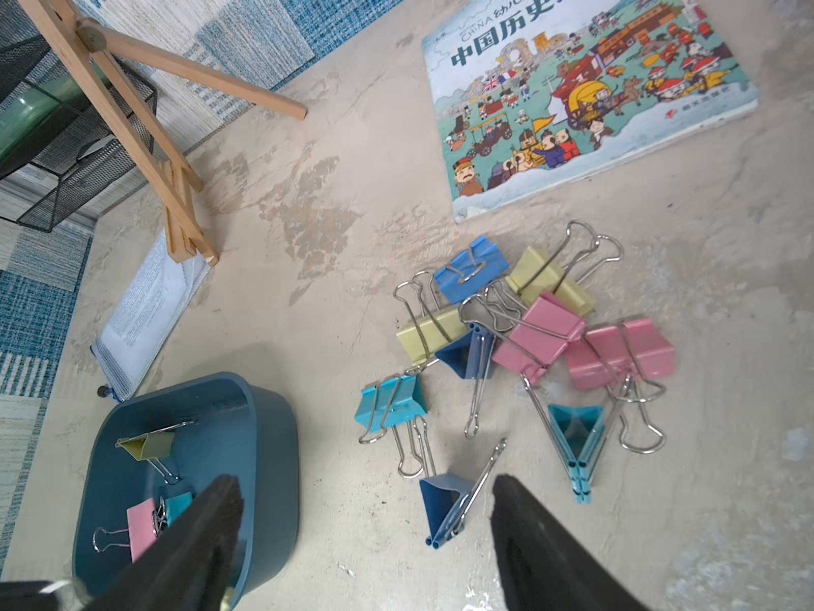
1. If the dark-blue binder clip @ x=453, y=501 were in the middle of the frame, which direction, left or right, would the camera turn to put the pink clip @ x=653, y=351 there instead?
Right
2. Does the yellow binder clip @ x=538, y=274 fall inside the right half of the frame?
Yes
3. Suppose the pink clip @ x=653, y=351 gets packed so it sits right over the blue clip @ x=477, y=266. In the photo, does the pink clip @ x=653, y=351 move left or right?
Left
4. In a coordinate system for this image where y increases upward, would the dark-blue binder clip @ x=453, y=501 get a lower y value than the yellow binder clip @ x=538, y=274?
Yes
